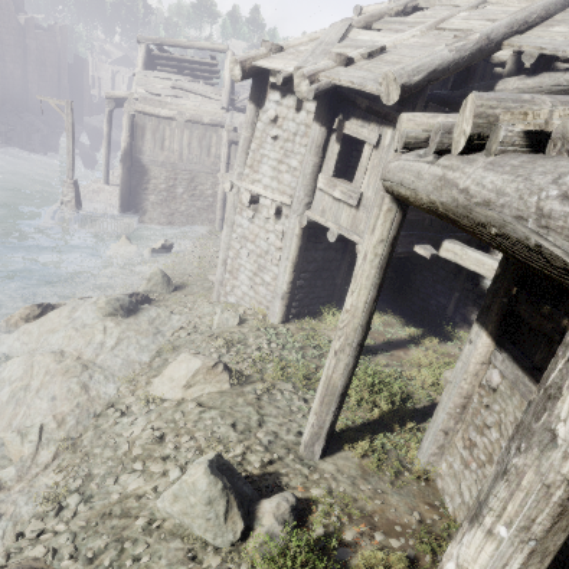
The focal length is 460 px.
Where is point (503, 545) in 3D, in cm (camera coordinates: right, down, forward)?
(95, 114, 179)

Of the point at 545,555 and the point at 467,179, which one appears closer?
the point at 545,555

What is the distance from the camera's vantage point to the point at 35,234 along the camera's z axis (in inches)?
916

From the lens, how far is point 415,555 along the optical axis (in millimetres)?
5506

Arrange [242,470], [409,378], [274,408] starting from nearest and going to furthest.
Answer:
[242,470], [274,408], [409,378]

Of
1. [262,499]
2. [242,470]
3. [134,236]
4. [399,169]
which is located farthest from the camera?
[134,236]

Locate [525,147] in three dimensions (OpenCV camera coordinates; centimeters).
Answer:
(164, -92, 307)

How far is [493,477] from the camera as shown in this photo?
6.19ft

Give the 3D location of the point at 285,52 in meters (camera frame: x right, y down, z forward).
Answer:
(0.14, -5.55, 12.10)

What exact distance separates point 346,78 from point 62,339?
332 inches

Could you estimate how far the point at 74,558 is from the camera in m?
5.54

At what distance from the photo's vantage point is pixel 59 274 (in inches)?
709

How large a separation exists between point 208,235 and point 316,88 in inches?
644

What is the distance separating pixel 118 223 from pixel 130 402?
18.0 meters

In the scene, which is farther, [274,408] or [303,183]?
[303,183]

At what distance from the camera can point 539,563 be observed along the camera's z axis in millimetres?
1760

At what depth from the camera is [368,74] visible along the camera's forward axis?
9.63 metres

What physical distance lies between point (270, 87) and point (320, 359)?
689 centimetres

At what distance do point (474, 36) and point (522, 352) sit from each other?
6984mm

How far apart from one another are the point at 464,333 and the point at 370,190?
5892 mm

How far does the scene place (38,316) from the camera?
12368 mm

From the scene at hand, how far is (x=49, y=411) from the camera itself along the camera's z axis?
8.88 metres

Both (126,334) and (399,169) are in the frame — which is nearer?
(399,169)
